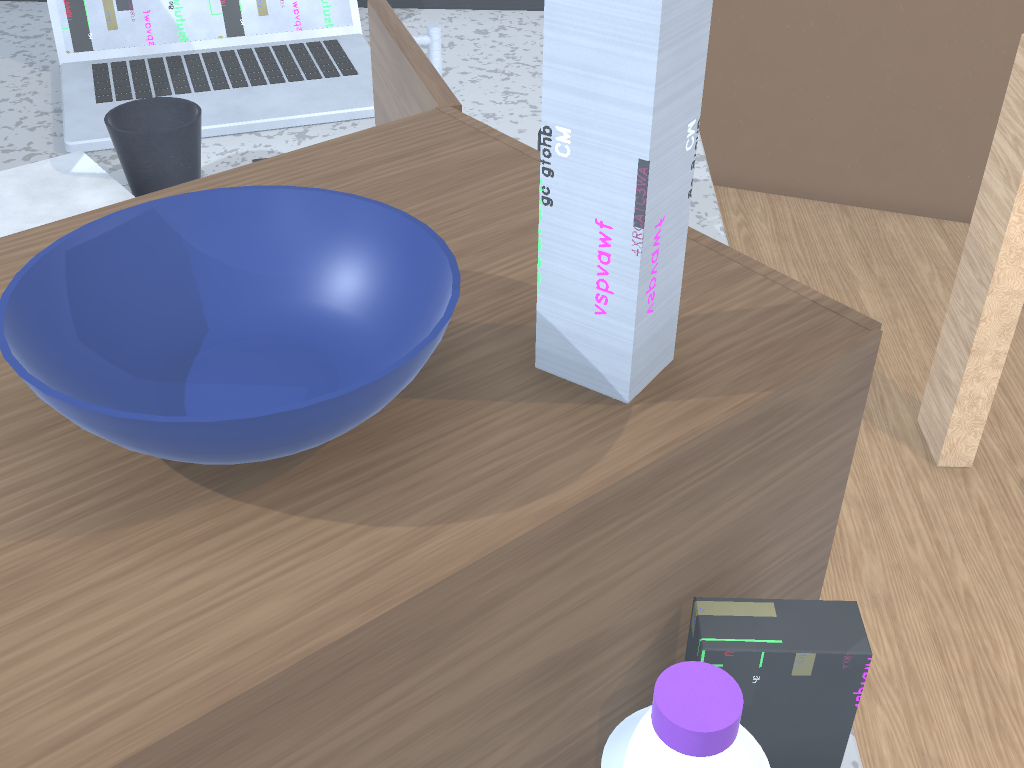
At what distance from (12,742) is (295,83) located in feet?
3.121

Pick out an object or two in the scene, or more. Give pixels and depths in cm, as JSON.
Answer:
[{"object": "bowl", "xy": [230, 320], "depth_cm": 48.4}, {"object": "box", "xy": [788, 671], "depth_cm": 47.1}]

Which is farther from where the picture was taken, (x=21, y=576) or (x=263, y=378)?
(x=263, y=378)

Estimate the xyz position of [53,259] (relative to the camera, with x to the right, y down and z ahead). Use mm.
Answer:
(-178, -48, 444)

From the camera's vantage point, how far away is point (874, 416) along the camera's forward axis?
2.267 metres

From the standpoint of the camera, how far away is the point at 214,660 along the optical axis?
1.126ft

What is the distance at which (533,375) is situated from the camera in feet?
1.527

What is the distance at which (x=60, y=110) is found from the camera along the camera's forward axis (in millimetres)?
1141

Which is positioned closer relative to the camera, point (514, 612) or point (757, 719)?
point (514, 612)

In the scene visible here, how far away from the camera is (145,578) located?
14.59 inches

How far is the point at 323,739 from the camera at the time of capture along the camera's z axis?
0.370 metres

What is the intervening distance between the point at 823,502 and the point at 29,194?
2.270 feet

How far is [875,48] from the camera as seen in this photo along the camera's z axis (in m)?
2.774

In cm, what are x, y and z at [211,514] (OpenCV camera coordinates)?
(-10.4, 4.5, 39.6)

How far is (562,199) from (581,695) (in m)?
0.203

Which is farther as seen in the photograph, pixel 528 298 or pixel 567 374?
pixel 528 298

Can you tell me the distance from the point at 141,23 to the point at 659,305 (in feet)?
3.219

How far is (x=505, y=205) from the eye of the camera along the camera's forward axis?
58.9cm
